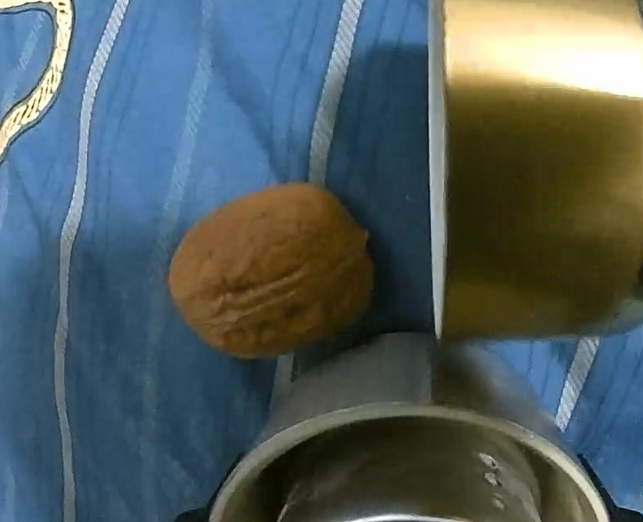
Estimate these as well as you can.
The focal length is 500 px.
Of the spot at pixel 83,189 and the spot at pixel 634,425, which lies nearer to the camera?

spot at pixel 634,425

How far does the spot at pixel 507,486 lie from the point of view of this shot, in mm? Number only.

64

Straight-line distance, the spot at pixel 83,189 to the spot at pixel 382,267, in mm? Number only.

101

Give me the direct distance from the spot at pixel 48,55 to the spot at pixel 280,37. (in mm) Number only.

91

